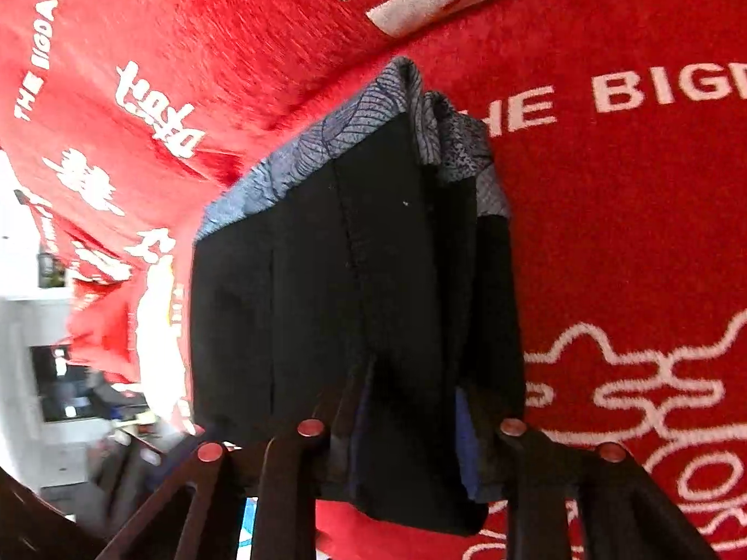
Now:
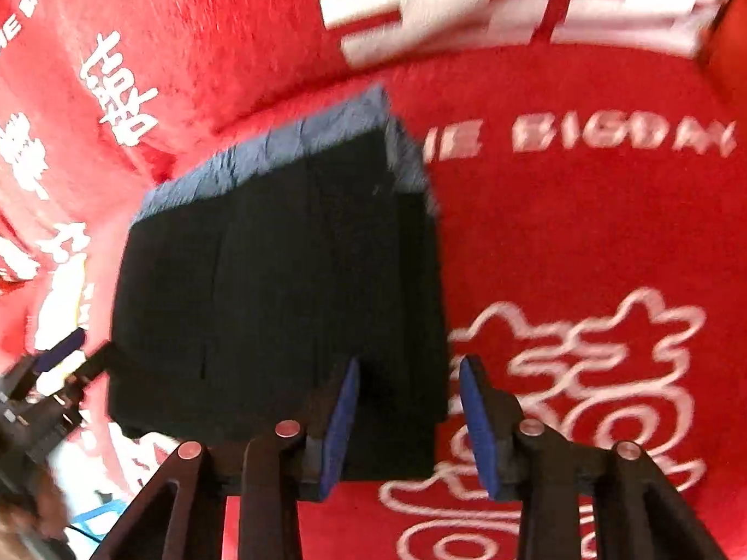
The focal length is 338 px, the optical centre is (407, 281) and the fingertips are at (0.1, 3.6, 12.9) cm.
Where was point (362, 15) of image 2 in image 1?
out of view
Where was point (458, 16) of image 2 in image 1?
out of view
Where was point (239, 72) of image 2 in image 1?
[268, 70]
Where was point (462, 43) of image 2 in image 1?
out of view
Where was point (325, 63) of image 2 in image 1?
[358, 40]
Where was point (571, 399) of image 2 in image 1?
[657, 440]
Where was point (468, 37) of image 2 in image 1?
out of view
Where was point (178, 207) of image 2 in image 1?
[232, 225]
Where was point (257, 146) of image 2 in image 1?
[291, 150]
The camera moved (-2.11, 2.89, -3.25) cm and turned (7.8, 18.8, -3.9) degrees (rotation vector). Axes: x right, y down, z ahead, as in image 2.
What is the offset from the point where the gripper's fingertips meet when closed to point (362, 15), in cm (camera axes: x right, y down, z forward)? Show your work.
Match in image 1: out of view, so can't triangulate
Depth ≈ 18.3 cm
Right of the camera ≈ -3.2 cm
Down from the camera ≈ -19.0 cm
From the fingertips = (right, down, depth) - fingertips = (-3.2, -19.0, 18.3) - (0.1, 3.6, 12.9) = (-3.3, -22.6, 5.4) cm
Is that point where the fingertips would close? no
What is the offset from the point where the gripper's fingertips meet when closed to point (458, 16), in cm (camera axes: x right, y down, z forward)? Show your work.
Match in image 1: out of view, so can't triangulate
Depth ≈ 18.8 cm
Right of the camera ≈ 3.7 cm
Down from the camera ≈ -19.5 cm
From the fingertips = (right, down, depth) - fingertips = (3.7, -19.5, 18.8) - (0.1, 3.6, 12.9) = (3.6, -23.1, 5.9) cm
Is that point where the fingertips would close? no
